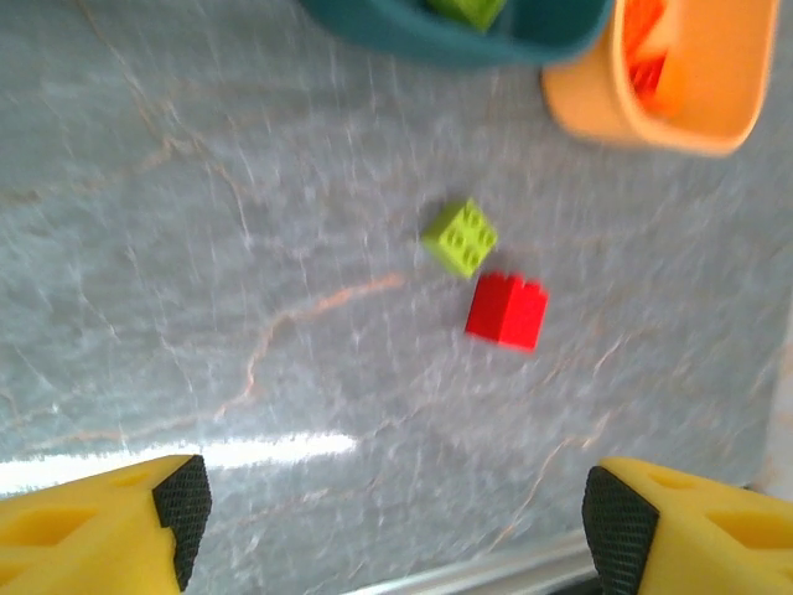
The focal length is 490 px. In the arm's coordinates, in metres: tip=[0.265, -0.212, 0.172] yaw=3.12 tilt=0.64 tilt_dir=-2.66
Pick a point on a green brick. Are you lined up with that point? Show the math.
Green brick: at (461, 236)
Going straight down, the gripper lands at: (211, 329)
Offset right in the image ≈ 0.131 m
Offset up in the image ≈ 0.040 m
Image right, in the arm's axes = (cos(yaw), sin(yaw)) = (cos(3.12), sin(3.12)) = (-1.000, 0.022)
Image up, in the arm's axes = (-sin(yaw), cos(yaw)) = (-0.022, -1.000)
Move = offset right × image right + offset up × image up = 0.131 × (-1.000, 0.022) + 0.040 × (-0.022, -1.000) = (-0.132, -0.037) m
New position = tip + move = (0.265, -0.212) + (-0.132, -0.037) = (0.133, -0.249) m
Distance to move = √((-0.132)² + (-0.037)²) = 0.137 m
Lined up (within 0.02 m)? 0.137 ≥ 0.02, so no
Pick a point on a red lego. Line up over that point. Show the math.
Red lego: at (508, 309)
Going straight down, the gripper lands at: (211, 329)
Offset right in the image ≈ 0.157 m
Offset up in the image ≈ -0.004 m
Image right, in the arm's axes = (cos(yaw), sin(yaw)) = (cos(3.12), sin(3.12)) = (-1.000, 0.022)
Image up, in the arm's axes = (-sin(yaw), cos(yaw)) = (-0.022, -1.000)
Move = offset right × image right + offset up × image up = 0.157 × (-1.000, 0.022) + (-0.004) × (-0.022, -1.000) = (-0.157, 0.007) m
New position = tip + move = (0.265, -0.212) + (-0.157, 0.007) = (0.108, -0.205) m
Distance to move = √((-0.157)² + 0.007²) = 0.157 m
Lined up to begin with (within 0.02 m)? 0.157 ≥ 0.02, so no
